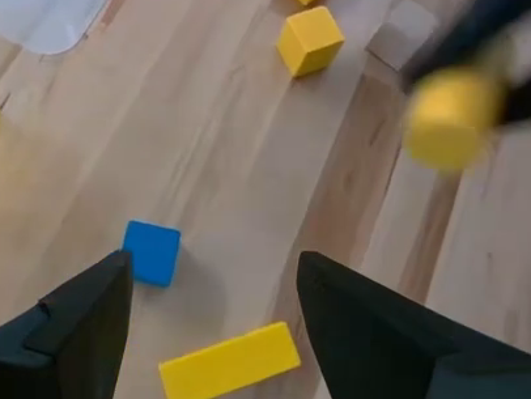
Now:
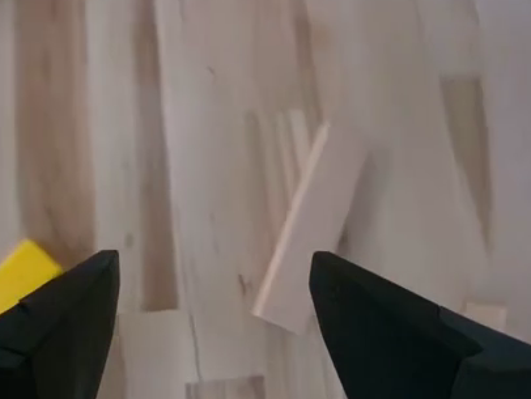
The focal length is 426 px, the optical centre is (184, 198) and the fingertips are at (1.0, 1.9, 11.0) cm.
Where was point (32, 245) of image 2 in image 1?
[288, 330]
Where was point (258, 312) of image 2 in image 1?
out of view
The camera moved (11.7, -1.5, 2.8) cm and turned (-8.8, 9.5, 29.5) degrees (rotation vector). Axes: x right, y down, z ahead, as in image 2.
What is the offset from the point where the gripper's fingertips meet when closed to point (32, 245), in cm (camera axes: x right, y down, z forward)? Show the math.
Same point in image 1: (288, 330)
Lens distortion: small
Without the rotation = (288, 330) rotated by (8.8, -9.5, -29.5) degrees = (249, 214)
Parallax in x = 249 - 32 = 217 px
Pixels from centre = 249 - 184 = 65 px
Depth = (focal length * move right - pixels from centre * move ahead) / parallax = (426 * 11.7 - 65 * 2.8) / 217 = (4984.2 - 182) / 217 = 4802.2 / 217 = 22.1 cm
Right of the camera = (x - centre x) * depth / focal length = (32 - 184) * 22.1 / 426 = -7.9 cm
Down from the camera = (y - centre y) * depth / focal length = (245 - 198) * 22.1 / 426 = 2.4 cm
Offset = (right, down, depth) - fingertips = (-7.9, 2.4, 22.1) - (1.0, 1.9, 11.0) = (-8.9, 0.5, 11.1) cm
Is that point where the fingertips would close? no
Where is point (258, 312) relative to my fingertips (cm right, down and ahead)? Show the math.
Same point in image 1: out of view, so can't triangulate
Estimated depth ≈ 23.3 cm
Right of the camera = (x - centre x) * depth / focal length = (258 - 184) * 23.3 / 426 = 4.0 cm
Down from the camera = (y - centre y) * depth / focal length = (312 - 198) * 23.3 / 426 = 6.2 cm
Offset = (right, down, depth) - fingertips = (4.0, 6.2, 23.3) - (1.0, 1.9, 11.0) = (3.0, 4.3, 12.3) cm
Is that point where the fingertips would close? no
